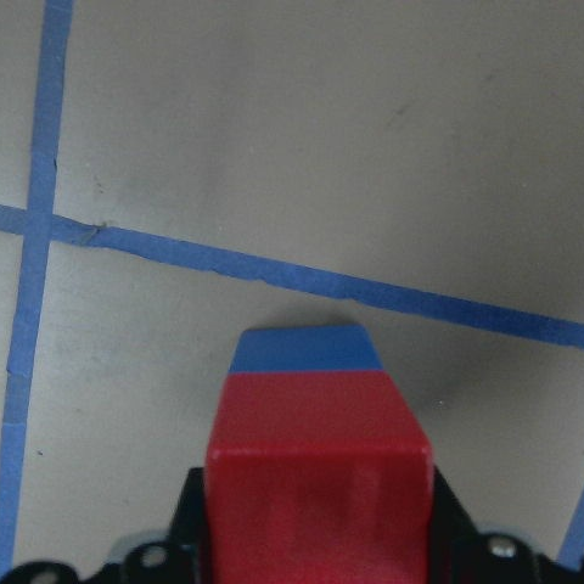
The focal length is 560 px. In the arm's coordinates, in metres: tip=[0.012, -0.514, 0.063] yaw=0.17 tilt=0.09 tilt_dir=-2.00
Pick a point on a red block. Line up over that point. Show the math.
Red block: pixel (323, 469)
Spot straight below the gripper: (311, 499)
Offset right in the image ≈ 0.002 m
Offset up in the image ≈ 0.027 m
Image right, in the arm's axes = (cos(yaw), sin(yaw)) = (cos(0.17), sin(0.17)) = (0.986, 0.169)
Image up, in the arm's axes = (-sin(yaw), cos(yaw)) = (-0.169, 0.986)
Move = offset right * image right + offset up * image up = 0.002 * (0.986, 0.169) + 0.027 * (-0.169, 0.986) = (-0.003, 0.027) m
Goal = tip + move = (0.012, -0.514) + (-0.003, 0.027) = (0.009, -0.487) m
Distance to move = sqrt((-0.003)^2 + 0.027^2) = 0.027 m
Already lined up (within 0.02 m)? 0.027 >= 0.02, so no
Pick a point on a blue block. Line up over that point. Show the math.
Blue block: pixel (304, 349)
Spot straight below the gripper: (311, 499)
Offset right in the image ≈ -0.001 m
Offset up in the image ≈ 0.035 m
Image right, in the arm's axes = (cos(yaw), sin(yaw)) = (cos(0.17), sin(0.17)) = (0.986, 0.169)
Image up, in the arm's axes = (-sin(yaw), cos(yaw)) = (-0.169, 0.986)
Move = offset right * image right + offset up * image up = -0.001 * (0.986, 0.169) + 0.035 * (-0.169, 0.986) = (-0.007, 0.034) m
Goal = tip + move = (0.012, -0.514) + (-0.007, 0.034) = (0.005, -0.480) m
Distance to move = sqrt((-0.007)^2 + 0.034^2) = 0.035 m
Already lined up (within 0.02 m)? 0.035 >= 0.02, so no
